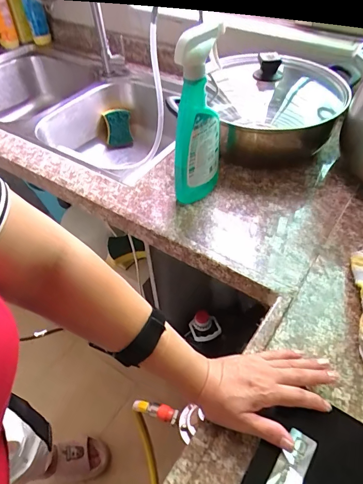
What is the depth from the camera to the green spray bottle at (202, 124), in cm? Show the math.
Opposite edges: (200, 23), (192, 203)
Actual size across the view ≈ 27.8 cm
Size in the image = √((200 - 192)² + (203 - 23)²) = 180 px
Focal length ≈ 360 px
Distance = focal length × actual size / size in the image = 360 × 27.8 / 180 = 55.6 cm
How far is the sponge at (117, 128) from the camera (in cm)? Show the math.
Opposite edges: (115, 108), (121, 148)
Actual size across the view ≈ 11.1 cm
Size in the image = √((121 - 115)² + (148 - 108)²) = 40 px
Distance = focal length × actual size / size in the image = 360 × 11.1 / 40 = 99.9 cm
